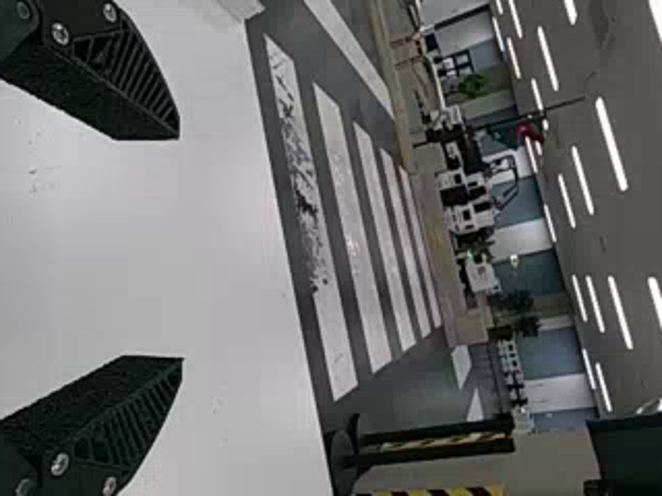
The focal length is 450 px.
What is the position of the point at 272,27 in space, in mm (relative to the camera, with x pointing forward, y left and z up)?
(2945, 387, 1450)

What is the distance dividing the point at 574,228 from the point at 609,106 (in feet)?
16.48

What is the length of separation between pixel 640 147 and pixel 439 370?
3350 mm

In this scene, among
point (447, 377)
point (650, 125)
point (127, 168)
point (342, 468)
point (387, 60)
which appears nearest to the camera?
point (127, 168)

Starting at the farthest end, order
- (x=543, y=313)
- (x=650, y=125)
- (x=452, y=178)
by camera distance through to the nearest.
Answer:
1. (x=543, y=313)
2. (x=452, y=178)
3. (x=650, y=125)

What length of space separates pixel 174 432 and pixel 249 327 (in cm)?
16.5

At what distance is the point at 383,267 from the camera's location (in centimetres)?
408.5

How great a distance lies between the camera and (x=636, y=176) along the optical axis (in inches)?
203.21

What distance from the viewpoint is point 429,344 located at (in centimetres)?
516.7

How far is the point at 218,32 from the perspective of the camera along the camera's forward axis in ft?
2.15

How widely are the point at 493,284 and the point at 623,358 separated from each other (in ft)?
8.69

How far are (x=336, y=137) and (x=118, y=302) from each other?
347.4 centimetres

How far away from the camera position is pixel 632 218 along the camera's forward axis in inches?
224.82

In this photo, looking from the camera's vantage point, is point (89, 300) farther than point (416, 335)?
No

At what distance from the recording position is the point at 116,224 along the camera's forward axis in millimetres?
398

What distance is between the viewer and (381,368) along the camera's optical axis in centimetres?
337.2

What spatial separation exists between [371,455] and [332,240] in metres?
1.37

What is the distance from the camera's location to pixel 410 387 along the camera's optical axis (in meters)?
3.99

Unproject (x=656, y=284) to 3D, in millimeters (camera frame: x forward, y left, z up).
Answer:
(5347, -3977, -443)

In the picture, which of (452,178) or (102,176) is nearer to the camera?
(102,176)

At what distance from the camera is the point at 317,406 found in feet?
7.56

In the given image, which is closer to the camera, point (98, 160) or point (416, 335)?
point (98, 160)

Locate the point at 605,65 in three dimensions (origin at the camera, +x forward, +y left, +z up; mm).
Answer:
(5294, -3310, 2216)
